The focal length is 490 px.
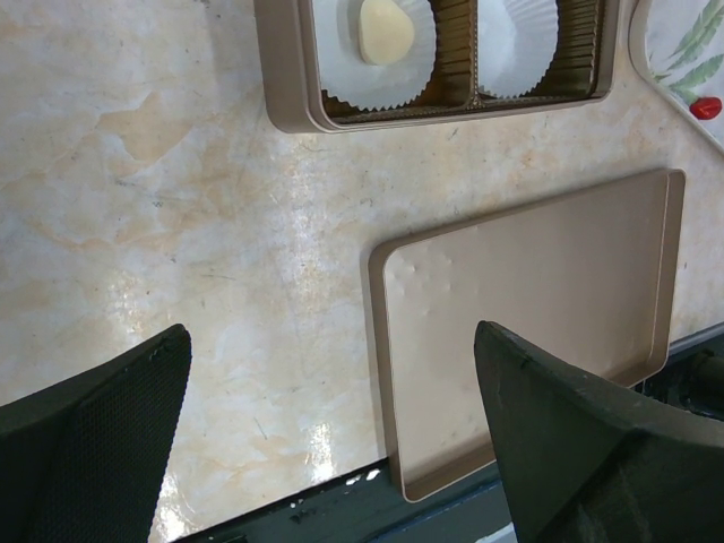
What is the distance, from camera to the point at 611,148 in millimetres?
408

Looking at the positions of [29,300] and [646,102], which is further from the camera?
[646,102]

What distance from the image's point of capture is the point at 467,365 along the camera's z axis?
1.253 ft

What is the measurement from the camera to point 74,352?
238 millimetres

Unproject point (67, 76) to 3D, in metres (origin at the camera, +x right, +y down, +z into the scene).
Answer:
(-0.132, -0.087, 0.209)

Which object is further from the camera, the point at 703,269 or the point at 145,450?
the point at 703,269

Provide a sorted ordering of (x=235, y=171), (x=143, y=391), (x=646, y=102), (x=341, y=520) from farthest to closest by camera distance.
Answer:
(x=646, y=102) → (x=341, y=520) → (x=235, y=171) → (x=143, y=391)

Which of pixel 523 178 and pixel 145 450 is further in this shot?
pixel 523 178

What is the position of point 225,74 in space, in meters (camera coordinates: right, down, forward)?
(-0.069, -0.100, 0.243)

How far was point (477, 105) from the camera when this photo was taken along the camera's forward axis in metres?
0.267

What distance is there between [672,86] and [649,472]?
45.3 cm

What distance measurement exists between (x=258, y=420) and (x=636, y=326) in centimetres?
38.2

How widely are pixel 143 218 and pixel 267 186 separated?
2.67 inches

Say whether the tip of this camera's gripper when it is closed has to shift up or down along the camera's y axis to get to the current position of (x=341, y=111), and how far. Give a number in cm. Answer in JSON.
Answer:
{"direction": "up", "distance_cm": 10.1}

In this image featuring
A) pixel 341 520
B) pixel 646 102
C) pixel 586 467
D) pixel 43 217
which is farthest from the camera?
pixel 646 102

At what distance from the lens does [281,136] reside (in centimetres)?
26.6

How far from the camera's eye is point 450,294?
1.170 ft

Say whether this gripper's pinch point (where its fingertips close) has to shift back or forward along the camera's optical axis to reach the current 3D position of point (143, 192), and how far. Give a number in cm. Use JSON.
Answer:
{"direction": "forward", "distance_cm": 8.7}

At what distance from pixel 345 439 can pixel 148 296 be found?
0.171m

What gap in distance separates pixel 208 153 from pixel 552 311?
30.8cm

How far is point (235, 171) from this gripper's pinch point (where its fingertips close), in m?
0.143

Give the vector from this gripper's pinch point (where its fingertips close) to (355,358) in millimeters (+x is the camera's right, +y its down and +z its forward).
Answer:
(4, 39, 180)

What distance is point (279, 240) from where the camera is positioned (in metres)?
0.281

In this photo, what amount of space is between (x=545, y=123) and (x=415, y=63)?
13.8 cm

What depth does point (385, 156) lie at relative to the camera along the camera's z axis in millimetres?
302

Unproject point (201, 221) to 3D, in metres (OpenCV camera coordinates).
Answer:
(-0.085, -0.027, 0.255)

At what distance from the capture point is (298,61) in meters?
0.213
